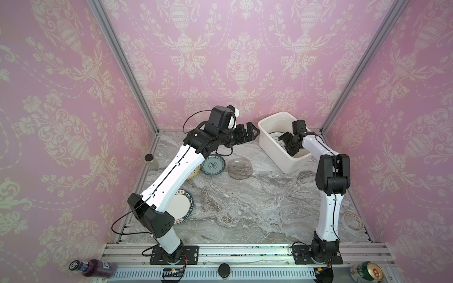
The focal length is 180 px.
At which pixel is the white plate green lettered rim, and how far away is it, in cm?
(182, 199), 91.0 cm
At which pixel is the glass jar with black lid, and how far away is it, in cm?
(153, 165), 98.3 cm
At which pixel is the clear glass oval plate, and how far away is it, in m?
(241, 168), 1.045 m
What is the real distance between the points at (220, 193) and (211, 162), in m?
0.211
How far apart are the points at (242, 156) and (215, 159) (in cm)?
17.0
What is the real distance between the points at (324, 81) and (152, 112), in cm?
106.8
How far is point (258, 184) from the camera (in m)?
0.973
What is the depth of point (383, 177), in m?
0.794
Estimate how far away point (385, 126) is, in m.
0.785
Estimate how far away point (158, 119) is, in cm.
120.7
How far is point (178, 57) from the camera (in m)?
0.886
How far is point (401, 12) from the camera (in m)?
0.705
